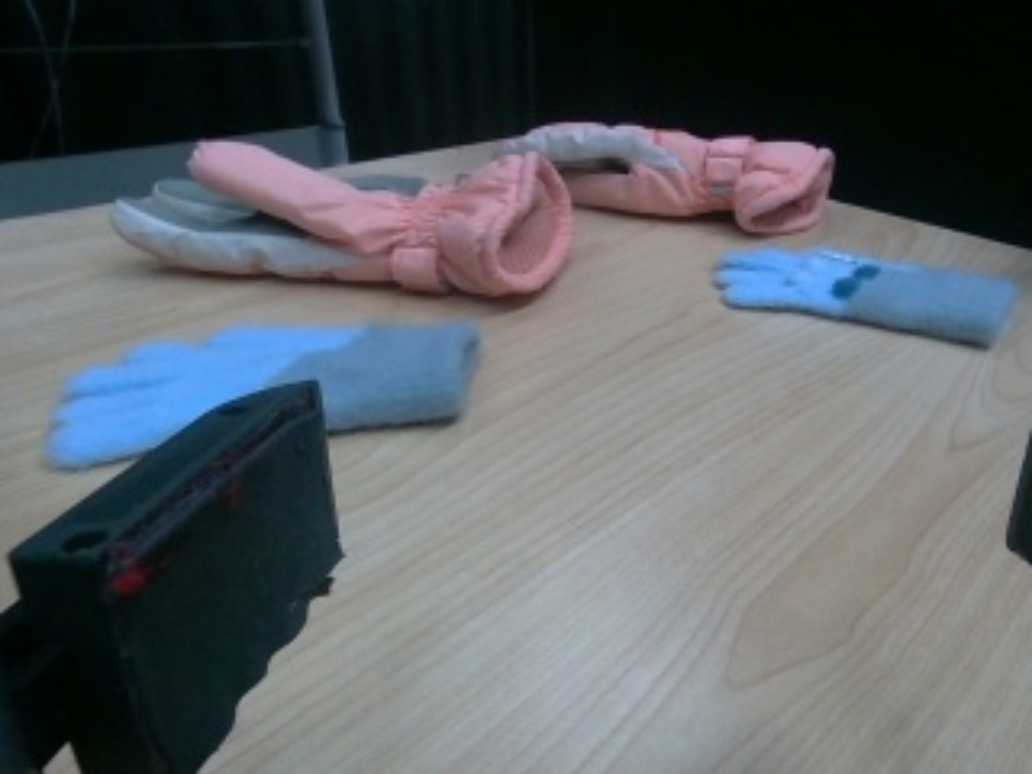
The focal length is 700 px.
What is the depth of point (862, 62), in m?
0.618
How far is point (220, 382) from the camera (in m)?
0.241
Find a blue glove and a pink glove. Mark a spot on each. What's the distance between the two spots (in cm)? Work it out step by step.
Blue glove: at (949, 304), depth ≈ 30.5 cm
Pink glove: at (475, 233), depth ≈ 29.1 cm
Offset in the image plane ≈ 20.6 cm
Depth offset = 30.5 - 29.1 = 1.4 cm
Straight-line distance = √(offset in the image plane² + depth offset²) = √(20.6² + 1.4²) = 20.6 cm
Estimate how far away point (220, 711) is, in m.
0.068
